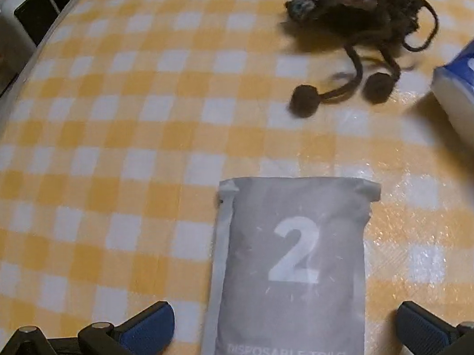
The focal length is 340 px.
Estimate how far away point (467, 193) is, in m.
0.171
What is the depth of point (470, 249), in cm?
16.0
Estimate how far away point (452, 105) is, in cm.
16.3
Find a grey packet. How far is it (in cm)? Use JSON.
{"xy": [287, 305], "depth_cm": 13.0}
